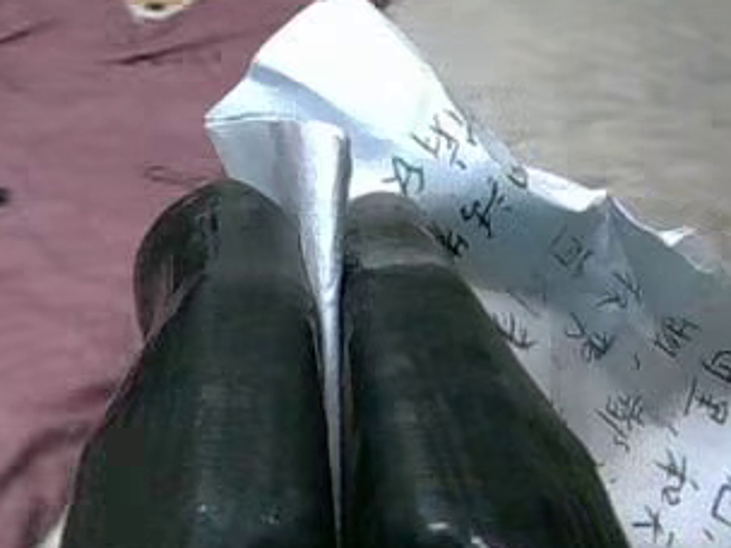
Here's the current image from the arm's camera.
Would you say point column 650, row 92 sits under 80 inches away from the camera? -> yes
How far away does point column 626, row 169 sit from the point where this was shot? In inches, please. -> about 36.1 inches
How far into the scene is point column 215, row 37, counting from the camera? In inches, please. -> about 41.3 inches
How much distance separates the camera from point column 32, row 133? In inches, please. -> about 34.8 inches
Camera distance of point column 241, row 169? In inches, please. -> about 3.7 inches
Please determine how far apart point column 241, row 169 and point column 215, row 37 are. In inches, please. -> about 39.4 inches
